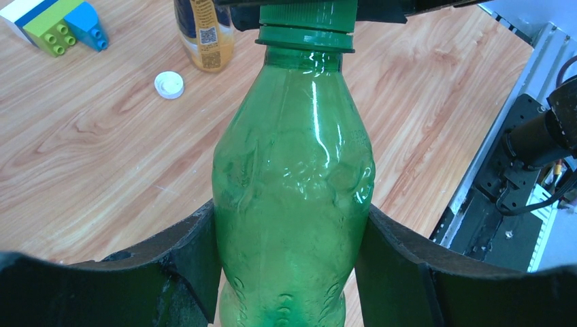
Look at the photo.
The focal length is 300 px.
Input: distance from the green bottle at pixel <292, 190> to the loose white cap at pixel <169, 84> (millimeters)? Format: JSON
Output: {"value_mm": 293}
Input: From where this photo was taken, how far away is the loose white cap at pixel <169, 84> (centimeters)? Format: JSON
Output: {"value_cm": 33.0}
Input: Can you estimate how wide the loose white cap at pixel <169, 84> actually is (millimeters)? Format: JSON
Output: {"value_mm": 32}
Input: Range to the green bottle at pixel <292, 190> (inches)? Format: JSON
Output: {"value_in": 3.6}
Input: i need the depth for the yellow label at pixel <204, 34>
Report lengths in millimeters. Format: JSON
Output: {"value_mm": 294}
